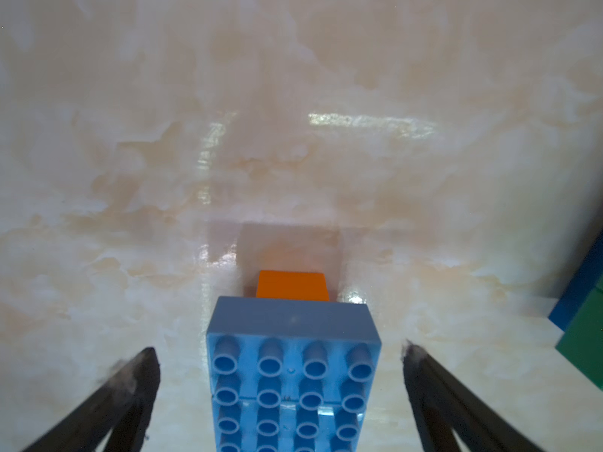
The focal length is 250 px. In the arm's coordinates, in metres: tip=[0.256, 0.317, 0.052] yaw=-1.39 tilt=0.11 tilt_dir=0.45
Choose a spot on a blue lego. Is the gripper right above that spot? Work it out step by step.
Blue lego: pixel (291, 375)
Where the gripper would land: (276, 367)
Offset right in the image ~ 0.005 m
Offset up in the image ~ 0.001 m
Image right, in the arm's axes = (cos(yaw), sin(yaw)) = (cos(-1.39), sin(-1.39)) = (0.180, -0.984)
Image up, in the arm's axes = (-sin(yaw), cos(yaw)) = (0.984, 0.180)
Move = offset right * image right + offset up * image up = 0.005 * (0.180, -0.984) + 0.001 * (0.984, 0.180) = (0.002, -0.005) m
Goal = tip + move = (0.256, 0.317) + (0.002, -0.005) = (0.258, 0.312) m
Length of the move = sqrt(0.002**2 + (-0.005)**2) = 0.005 m
Lined up (within 0.02 m)? 0.005 < 0.02, so yes
